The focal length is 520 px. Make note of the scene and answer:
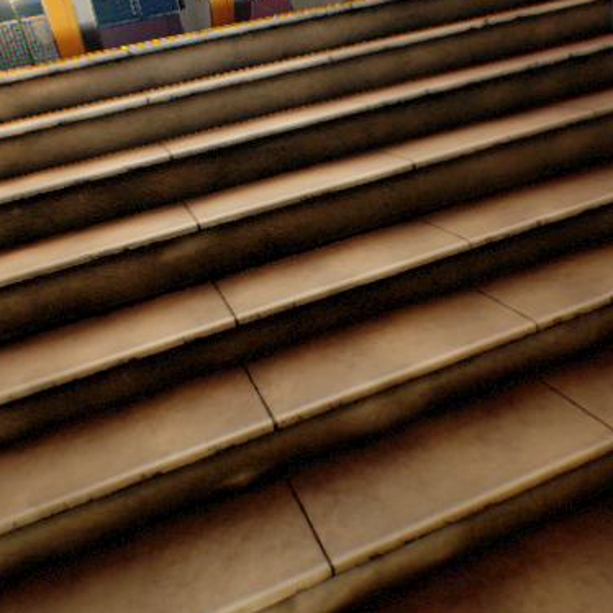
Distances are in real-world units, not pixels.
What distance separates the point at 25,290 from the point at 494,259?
1.95m

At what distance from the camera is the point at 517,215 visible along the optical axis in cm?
239

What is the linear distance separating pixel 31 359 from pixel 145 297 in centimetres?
50

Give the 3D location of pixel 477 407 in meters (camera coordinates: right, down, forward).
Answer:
(0.60, 0.35, 2.04)

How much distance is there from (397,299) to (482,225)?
518 mm

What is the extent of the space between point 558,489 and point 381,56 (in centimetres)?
226

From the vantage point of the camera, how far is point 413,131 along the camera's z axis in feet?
9.04

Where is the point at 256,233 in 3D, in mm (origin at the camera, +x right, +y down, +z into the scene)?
(-226, -327, 2257)

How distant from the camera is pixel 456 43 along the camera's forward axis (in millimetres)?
3029

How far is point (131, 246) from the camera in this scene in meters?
2.05

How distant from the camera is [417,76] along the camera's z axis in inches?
119

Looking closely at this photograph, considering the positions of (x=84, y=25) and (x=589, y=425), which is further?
(x=84, y=25)

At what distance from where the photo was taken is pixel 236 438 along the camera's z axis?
1.72 metres

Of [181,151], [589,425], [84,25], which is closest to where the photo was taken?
[589,425]

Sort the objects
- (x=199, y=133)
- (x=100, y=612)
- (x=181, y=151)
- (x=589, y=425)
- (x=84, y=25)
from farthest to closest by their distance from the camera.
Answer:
1. (x=84, y=25)
2. (x=199, y=133)
3. (x=181, y=151)
4. (x=589, y=425)
5. (x=100, y=612)

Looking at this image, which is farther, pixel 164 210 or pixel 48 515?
pixel 164 210

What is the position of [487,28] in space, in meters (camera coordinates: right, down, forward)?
(1.07, -1.66, 3.07)

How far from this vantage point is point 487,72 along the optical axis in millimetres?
2773

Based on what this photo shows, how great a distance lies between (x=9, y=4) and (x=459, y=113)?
59659 millimetres

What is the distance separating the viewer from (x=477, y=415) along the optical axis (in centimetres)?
201

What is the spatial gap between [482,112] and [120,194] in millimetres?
1978

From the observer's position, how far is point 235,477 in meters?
1.83

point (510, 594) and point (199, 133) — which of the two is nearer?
point (510, 594)
